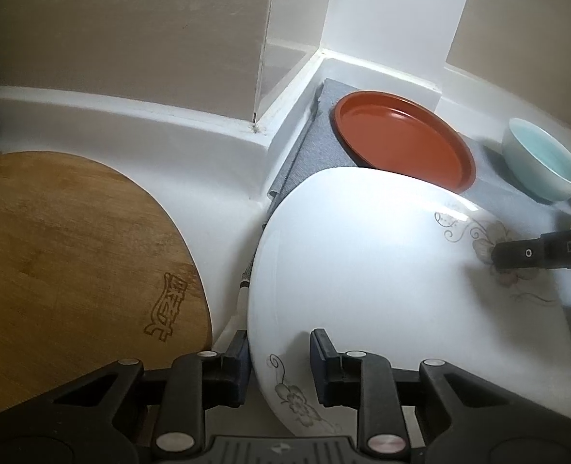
Of the spot at (59, 90) and the spot at (487, 396), the one in front from the camera's view is the spot at (487, 396).
The image puts the spot at (76, 105) at a depth of 240 mm.
The real-world distance between the spot at (159, 117) and the spot at (421, 270) is approximately 205 mm.
